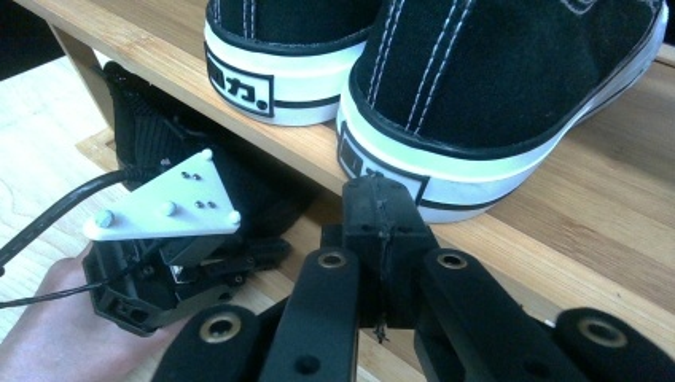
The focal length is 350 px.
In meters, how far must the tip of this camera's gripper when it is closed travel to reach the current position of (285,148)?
0.042

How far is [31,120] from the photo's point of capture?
1.262 ft

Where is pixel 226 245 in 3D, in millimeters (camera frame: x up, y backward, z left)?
(-39, -244, 78)

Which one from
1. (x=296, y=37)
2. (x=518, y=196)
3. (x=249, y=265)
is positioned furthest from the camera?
(x=249, y=265)

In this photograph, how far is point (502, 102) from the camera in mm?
96

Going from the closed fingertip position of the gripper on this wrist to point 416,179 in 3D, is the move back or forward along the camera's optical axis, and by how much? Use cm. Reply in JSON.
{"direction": "back", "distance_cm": 2.3}

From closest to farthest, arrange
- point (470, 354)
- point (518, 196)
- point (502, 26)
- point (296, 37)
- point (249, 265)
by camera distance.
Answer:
point (470, 354)
point (502, 26)
point (296, 37)
point (518, 196)
point (249, 265)

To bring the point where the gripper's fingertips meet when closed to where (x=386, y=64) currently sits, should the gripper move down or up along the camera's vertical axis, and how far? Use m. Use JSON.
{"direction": "up", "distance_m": 0.044}

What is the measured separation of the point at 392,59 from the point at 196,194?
0.414ft

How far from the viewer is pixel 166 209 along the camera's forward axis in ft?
0.511

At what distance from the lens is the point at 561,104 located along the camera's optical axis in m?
0.100

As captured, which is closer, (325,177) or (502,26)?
(502,26)

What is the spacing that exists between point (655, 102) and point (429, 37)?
0.174 meters

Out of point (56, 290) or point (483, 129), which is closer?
point (483, 129)

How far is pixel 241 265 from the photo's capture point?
248mm

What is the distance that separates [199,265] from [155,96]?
137 millimetres

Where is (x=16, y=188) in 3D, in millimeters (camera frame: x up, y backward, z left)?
(2, -329, 306)

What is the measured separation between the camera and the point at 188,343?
5.4 cm

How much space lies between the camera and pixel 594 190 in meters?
0.141

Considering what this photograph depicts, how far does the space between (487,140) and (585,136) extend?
0.314 feet

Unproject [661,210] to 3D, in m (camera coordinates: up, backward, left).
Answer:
(-0.008, -0.137, -0.129)

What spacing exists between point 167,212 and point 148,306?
0.061m

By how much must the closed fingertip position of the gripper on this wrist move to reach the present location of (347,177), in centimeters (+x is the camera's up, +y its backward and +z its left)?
(1.1, -0.5, 0.5)

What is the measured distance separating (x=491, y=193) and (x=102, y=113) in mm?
387

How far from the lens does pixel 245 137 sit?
0.144 meters

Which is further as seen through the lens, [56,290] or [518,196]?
[56,290]

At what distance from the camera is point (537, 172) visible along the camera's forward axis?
0.144 meters
